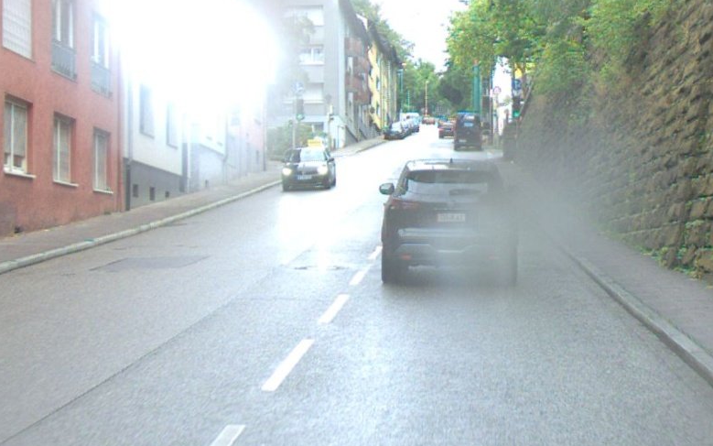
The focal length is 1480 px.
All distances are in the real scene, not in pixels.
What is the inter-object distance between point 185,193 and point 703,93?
29.8 m

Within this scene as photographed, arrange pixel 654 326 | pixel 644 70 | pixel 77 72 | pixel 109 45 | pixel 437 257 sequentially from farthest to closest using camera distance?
pixel 109 45, pixel 77 72, pixel 644 70, pixel 437 257, pixel 654 326

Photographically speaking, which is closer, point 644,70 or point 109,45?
point 644,70

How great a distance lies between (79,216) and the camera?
35093mm

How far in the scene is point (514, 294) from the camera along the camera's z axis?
18.7 meters

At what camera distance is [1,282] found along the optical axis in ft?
72.5

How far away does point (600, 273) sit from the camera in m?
20.9

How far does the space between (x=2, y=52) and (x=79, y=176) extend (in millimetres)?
6291

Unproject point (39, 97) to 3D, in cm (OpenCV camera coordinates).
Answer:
(-668, -253, 3177)

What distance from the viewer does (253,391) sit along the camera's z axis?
10762mm

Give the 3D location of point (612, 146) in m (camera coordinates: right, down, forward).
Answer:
(5.61, -1.59, 32.07)

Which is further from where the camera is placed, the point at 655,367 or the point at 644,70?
the point at 644,70

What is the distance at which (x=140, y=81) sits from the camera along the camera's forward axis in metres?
41.1

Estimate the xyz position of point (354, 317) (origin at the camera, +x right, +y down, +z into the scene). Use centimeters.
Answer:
(-2, 96, 1591)

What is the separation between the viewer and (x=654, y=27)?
26122 millimetres

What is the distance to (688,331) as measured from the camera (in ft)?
44.7

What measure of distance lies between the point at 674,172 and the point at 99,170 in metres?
18.6

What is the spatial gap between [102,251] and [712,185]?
1324 cm

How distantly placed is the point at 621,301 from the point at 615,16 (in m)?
12.9

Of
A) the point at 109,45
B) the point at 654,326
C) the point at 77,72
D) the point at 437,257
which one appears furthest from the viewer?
the point at 109,45

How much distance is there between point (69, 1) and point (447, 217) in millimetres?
18709

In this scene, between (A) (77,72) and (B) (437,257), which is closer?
(B) (437,257)

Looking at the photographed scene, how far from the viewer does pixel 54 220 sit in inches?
1299
